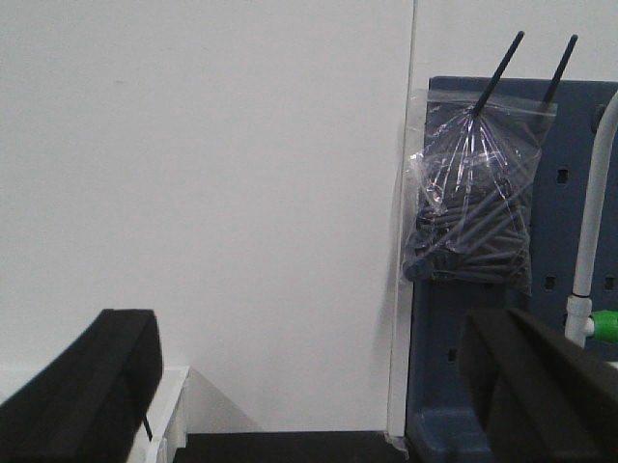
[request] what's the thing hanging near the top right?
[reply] It's a clear plastic bag with black items inside.
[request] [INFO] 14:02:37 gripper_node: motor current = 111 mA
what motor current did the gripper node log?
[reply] 111 mA
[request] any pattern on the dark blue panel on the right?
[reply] Yes, it has small dark slots or holes spaced across it.
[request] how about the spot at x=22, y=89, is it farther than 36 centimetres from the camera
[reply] yes
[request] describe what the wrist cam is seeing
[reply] Two dark blurry gripper fingers in front of a plain white wall or panel, with a dark blue board on the right holding a clear plastic bag and a white tube with a green fitting.
